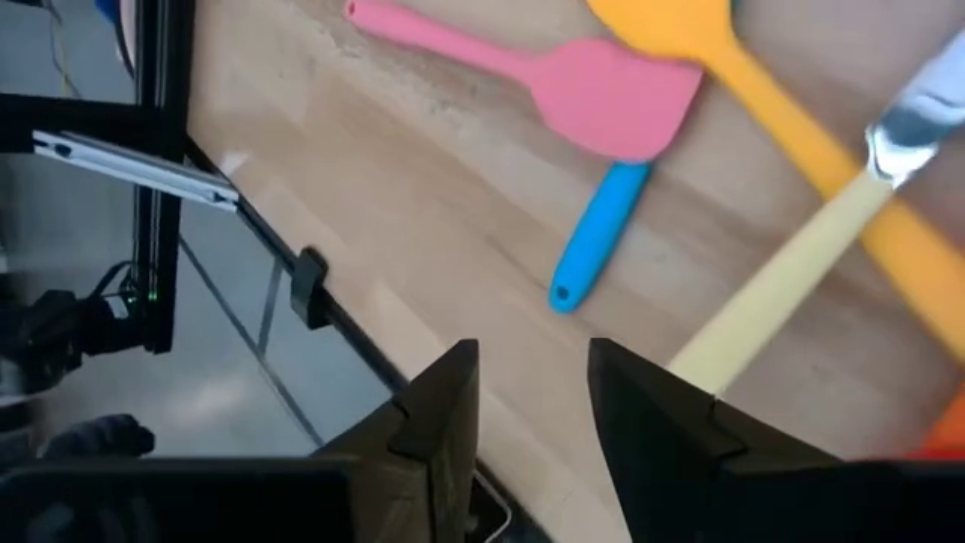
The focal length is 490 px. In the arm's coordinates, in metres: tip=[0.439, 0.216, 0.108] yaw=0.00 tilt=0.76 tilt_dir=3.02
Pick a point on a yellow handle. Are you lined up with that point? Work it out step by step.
Yellow handle: pixel (923, 263)
Spot straight below the gripper: (708, 270)
Error right in the image ≈ 0.059 m
Error up in the image ≈ 0.014 m
Image right, in the arm's axes = (cos(yaw), sin(yaw)) = (cos(0.00), sin(0.00)) = (1.000, 0.000)
Image up, in the arm's axes = (-sin(yaw), cos(yaw)) = (0.000, 1.000)
Move = error right × image right + error up × image up = 0.059 × (1.000, 0.000) + 0.014 × (0.000, 1.000) = (0.059, 0.014) m
Target = tip + move = (0.439, 0.216) + (0.059, 0.014) = (0.498, 0.230) m
Distance to move = √(0.059² + 0.014²) = 0.061 m
Lined up (within 0.02 m)? 0.061 ≥ 0.02, so no
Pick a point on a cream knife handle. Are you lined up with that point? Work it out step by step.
Cream knife handle: pixel (732, 338)
Spot straight below the gripper: (708, 270)
Error right in the image ≈ 0.017 m
Error up in the image ≈ -0.016 m
Image right, in the arm's axes = (cos(yaw), sin(yaw)) = (cos(0.00), sin(0.00)) = (1.000, 0.000)
Image up, in the arm's axes = (-sin(yaw), cos(yaw)) = (0.000, 1.000)
Move = error right × image right + error up × image up = 0.017 × (1.000, 0.000) + (-0.016) × (0.000, 1.000) = (0.017, -0.016) m
Target = tip + move = (0.439, 0.216) + (0.017, -0.016) = (0.456, 0.200) m
Distance to move = √(0.017² + (-0.016)²) = 0.023 m
Lined up (within 0.02 m)? 0.023 ≥ 0.02, so no
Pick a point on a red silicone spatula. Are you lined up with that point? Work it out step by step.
Red silicone spatula: pixel (611, 95)
Spot straight below the gripper: (708, 270)
Error right in the image ≈ -0.041 m
Error up in the image ≈ 0.063 m
Image right, in the arm's axes = (cos(yaw), sin(yaw)) = (cos(0.00), sin(0.00)) = (1.000, 0.000)
Image up, in the arm's axes = (-sin(yaw), cos(yaw)) = (0.000, 1.000)
Move = error right × image right + error up × image up = -0.041 × (1.000, 0.000) + 0.063 × (0.000, 1.000) = (-0.041, 0.063) m
Target = tip + move = (0.439, 0.216) + (-0.041, 0.063) = (0.398, 0.279) m
Distance to move = √((-0.041)² + 0.063²) = 0.075 m
Lined up (within 0.02 m)? 0.075 ≥ 0.02, so no
